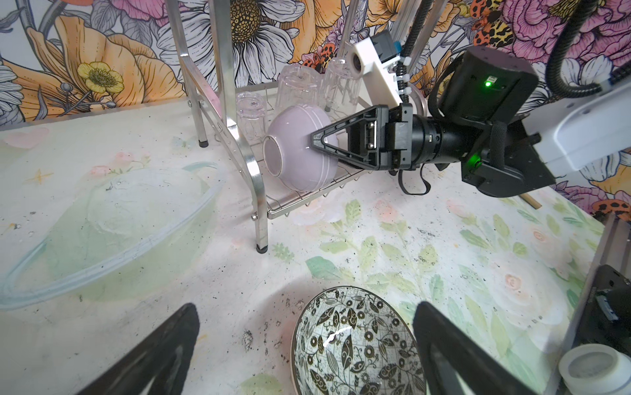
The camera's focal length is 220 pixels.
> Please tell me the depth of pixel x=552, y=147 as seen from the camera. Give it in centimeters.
Around 22.7 cm.
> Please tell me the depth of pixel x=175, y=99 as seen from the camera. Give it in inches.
20.1 in, roughly.
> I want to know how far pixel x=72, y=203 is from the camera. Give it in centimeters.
It's 30.7 cm away.
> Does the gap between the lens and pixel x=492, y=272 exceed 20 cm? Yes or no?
Yes
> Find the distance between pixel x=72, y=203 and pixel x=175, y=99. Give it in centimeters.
approx 29.4 cm
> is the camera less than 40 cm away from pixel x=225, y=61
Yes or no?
Yes
